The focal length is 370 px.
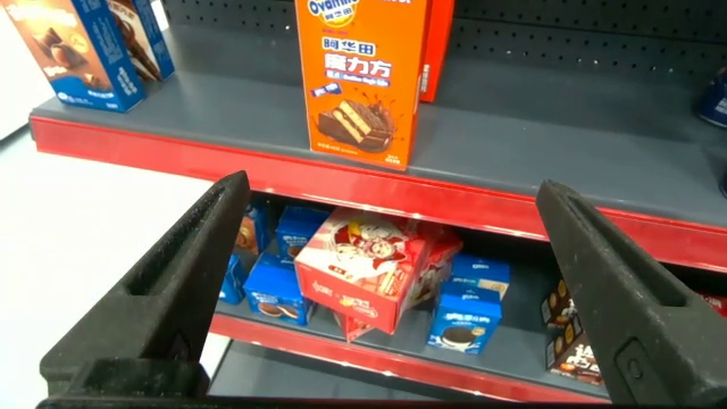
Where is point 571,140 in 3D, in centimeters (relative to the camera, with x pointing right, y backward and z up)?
(23.4, -41.2, 7.9)

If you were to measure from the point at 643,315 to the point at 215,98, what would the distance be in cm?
47.3

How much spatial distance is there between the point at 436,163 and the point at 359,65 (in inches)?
5.03

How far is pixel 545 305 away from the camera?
70.5 centimetres

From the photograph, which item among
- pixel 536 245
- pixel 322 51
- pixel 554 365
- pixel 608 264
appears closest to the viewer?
pixel 608 264

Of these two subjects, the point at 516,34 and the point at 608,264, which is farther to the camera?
the point at 516,34

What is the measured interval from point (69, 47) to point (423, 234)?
475 mm

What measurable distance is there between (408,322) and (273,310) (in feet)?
0.82

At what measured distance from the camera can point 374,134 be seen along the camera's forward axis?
1.100ft

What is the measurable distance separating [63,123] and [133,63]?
0.11 meters

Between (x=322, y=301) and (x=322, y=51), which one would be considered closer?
(x=322, y=51)

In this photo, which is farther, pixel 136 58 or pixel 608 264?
pixel 136 58

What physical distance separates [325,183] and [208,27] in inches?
16.94

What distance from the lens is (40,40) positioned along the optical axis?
0.38 m

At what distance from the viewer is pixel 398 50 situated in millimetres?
275

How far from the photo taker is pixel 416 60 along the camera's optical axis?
0.28 m

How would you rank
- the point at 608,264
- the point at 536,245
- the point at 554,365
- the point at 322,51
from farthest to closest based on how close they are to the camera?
the point at 536,245
the point at 554,365
the point at 322,51
the point at 608,264

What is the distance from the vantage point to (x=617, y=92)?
0.50 m

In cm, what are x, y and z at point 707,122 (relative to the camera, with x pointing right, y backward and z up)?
(42.3, -45.2, 11.0)

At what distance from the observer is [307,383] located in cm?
105.8

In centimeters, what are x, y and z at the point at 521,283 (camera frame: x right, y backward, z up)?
(32.8, -76.3, -14.8)

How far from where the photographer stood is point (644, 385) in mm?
74

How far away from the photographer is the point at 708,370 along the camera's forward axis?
0.06 m
